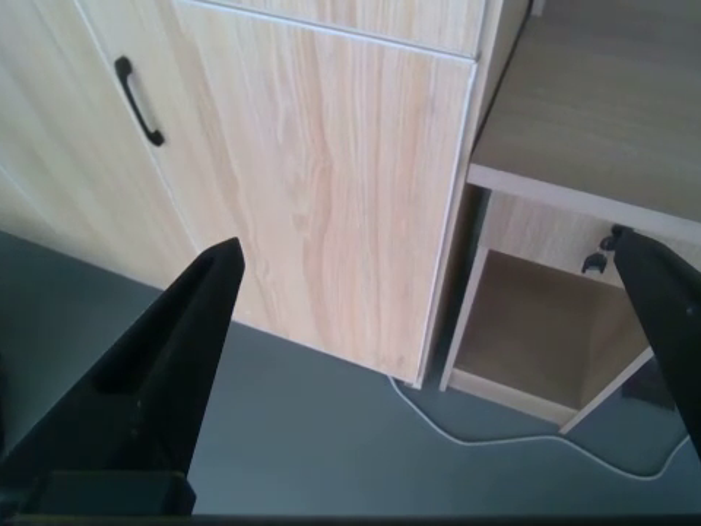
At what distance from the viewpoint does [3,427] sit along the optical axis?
1093mm

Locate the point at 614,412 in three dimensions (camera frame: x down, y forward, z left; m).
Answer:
(0.338, 1.037, -0.592)

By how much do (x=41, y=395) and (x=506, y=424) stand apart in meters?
1.051

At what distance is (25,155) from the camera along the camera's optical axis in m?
0.897

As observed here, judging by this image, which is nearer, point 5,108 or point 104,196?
point 5,108

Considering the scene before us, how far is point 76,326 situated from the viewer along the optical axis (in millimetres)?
1232

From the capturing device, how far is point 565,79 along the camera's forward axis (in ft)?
1.912

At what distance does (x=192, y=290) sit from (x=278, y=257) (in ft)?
2.334

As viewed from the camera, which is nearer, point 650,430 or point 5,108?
point 5,108

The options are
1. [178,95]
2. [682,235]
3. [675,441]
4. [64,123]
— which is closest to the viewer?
[682,235]

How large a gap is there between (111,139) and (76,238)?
1.583ft

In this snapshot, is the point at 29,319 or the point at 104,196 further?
the point at 29,319

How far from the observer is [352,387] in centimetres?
109.6

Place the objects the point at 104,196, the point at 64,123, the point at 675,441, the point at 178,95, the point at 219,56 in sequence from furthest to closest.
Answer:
the point at 675,441
the point at 104,196
the point at 64,123
the point at 178,95
the point at 219,56

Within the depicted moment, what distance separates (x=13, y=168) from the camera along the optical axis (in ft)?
3.131

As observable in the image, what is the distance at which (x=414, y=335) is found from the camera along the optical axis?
2.749 feet

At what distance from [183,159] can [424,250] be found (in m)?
0.367

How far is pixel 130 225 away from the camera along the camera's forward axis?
3.127ft

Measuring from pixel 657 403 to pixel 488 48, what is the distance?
990 mm

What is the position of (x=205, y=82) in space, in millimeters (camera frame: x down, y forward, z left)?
(-207, 569, 167)

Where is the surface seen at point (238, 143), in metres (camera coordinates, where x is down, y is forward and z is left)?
(-0.151, 0.631, 0.143)

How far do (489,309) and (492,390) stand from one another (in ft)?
0.579

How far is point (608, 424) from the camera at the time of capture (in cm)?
102.3
